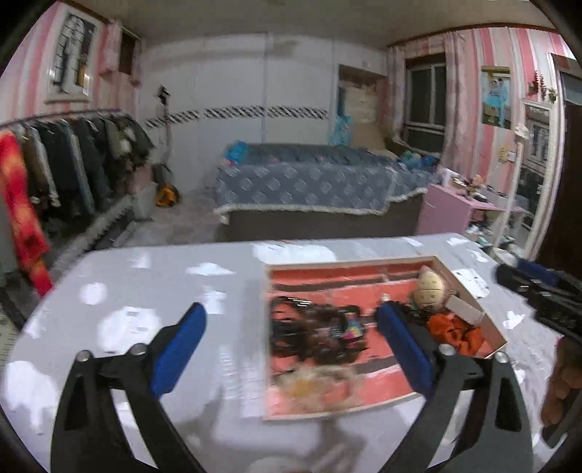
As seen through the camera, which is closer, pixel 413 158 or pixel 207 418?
pixel 207 418

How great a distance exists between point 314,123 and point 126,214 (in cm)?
284.8

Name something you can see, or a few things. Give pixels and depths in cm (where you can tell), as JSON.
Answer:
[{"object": "rainbow hair clip", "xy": [351, 330], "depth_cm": 21.6}, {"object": "orange scrunchie", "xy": [457, 333], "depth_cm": 20.7}, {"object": "cream plush ball", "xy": [431, 289], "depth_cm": 27.0}, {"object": "shallow box", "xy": [473, 302]}]

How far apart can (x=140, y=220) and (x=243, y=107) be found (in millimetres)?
2106

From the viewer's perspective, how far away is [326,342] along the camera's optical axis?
8.27 inches

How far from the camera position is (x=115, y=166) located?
1.465m

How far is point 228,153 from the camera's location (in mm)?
2446

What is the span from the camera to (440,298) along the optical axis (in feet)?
0.860

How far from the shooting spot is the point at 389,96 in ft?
8.993

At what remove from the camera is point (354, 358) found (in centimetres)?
21.0

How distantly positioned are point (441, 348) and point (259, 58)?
11.803ft

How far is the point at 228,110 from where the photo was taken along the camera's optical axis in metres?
2.779

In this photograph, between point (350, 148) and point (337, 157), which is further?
point (350, 148)

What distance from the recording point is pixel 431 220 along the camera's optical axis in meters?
1.633

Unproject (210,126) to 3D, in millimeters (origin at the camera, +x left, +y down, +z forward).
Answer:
(1185, -1637, 2834)

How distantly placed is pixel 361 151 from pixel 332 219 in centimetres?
200.1

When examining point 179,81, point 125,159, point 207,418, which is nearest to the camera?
point 207,418

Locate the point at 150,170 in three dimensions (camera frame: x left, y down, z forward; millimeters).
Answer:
(1895, -915, 2489)
